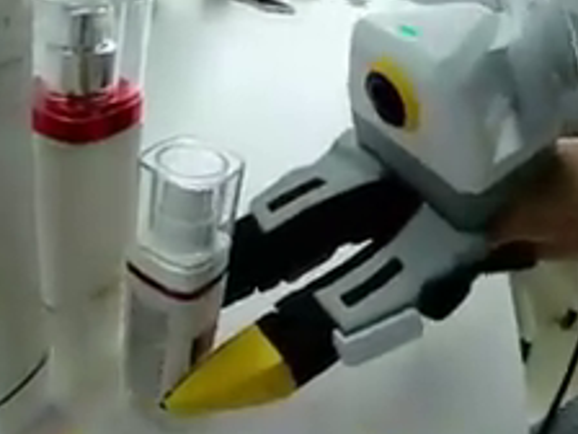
Query: For a 70 millimetres opening, is the bottle at (192, 179) narrow enough? (Y/N)
Result: Y.
Query: Where along the depth axis is the bottle at (192, 179), counting from the camera, in mm? Write numbers in words.
Result: One hundred sixty-four millimetres.
